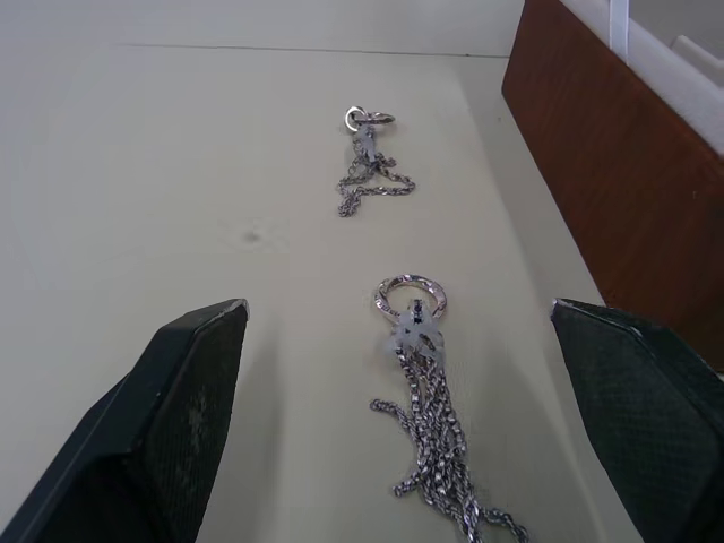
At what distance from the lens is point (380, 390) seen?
10.9 centimetres

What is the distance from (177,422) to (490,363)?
7.9cm

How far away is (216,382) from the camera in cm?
8.0

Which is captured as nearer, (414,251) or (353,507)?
(353,507)

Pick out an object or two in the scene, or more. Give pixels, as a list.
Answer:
- chain (430, 395)

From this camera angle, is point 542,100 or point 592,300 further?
point 542,100

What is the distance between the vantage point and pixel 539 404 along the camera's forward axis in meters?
0.107

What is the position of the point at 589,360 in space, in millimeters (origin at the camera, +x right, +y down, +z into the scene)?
(44, 17, 85)

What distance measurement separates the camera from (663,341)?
2.76 inches

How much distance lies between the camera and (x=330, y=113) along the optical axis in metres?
0.209

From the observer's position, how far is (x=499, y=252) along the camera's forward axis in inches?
5.74

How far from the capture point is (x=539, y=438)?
101 millimetres

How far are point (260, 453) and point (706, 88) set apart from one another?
0.428ft

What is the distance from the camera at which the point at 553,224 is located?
0.157 meters

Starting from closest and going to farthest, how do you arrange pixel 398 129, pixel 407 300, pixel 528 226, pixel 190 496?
pixel 190 496 → pixel 407 300 → pixel 528 226 → pixel 398 129

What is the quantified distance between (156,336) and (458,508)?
68 mm

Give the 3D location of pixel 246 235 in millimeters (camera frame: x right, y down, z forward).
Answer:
(-38, -11, 146)

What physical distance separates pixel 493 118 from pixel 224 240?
0.141 m
